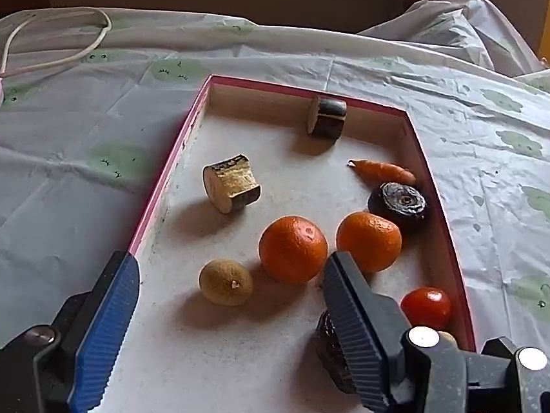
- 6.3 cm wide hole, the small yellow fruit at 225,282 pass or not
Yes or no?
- Yes
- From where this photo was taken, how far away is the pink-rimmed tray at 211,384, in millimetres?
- Roughly 173 mm from the viewpoint.
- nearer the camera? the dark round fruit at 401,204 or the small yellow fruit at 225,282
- Pretty sure it's the small yellow fruit.
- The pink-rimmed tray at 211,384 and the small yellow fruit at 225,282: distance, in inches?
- Roughly 2.1 in in a straight line.
